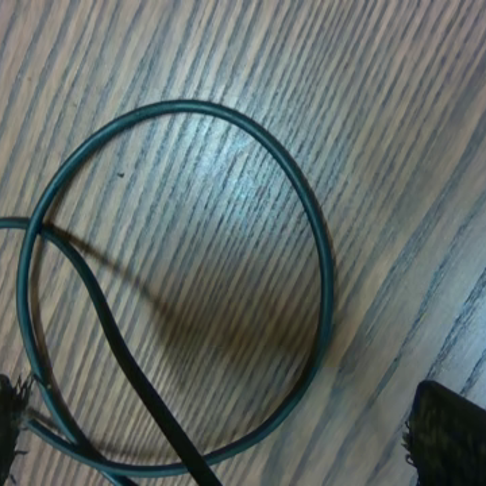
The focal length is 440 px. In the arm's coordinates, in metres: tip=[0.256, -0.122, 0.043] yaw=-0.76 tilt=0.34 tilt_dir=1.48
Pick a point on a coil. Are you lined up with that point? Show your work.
Coil: pixel (313, 257)
Spot straight below the gripper: (255, 320)
Gap right in the image ≈ 0.018 m
Gap up in the image ≈ 0.023 m
Image right, in the arm's axes = (cos(yaw), sin(yaw)) = (cos(-0.76), sin(-0.76)) = (0.725, -0.689)
Image up, in the arm's axes = (-sin(yaw), cos(yaw)) = (0.689, 0.725)
Move = gap right · image right + gap up · image up = 0.018 · (0.725, -0.689) + 0.023 · (0.689, 0.725) = (0.029, 0.004) m
Goal = tip + move = (0.256, -0.122) + (0.029, 0.004) = (0.285, -0.118) m
Distance to move = √(0.029² + 0.004²) = 0.029 m
Lined up (within 0.02 m)? 0.029 ≥ 0.02, so no
